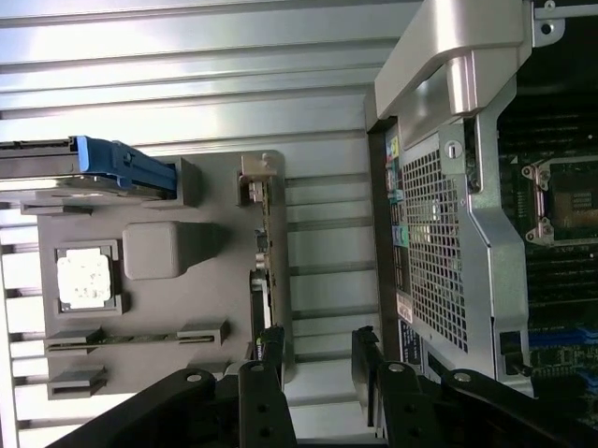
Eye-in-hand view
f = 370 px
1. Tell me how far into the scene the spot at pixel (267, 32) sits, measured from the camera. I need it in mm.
329 mm.
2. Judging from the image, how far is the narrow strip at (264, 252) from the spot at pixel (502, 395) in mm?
179 mm.
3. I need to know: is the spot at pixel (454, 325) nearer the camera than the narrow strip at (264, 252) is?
Yes.
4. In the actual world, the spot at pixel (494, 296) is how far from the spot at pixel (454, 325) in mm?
48 mm.
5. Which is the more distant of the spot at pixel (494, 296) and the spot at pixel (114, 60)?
The spot at pixel (114, 60).
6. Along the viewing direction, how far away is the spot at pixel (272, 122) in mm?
330 mm.
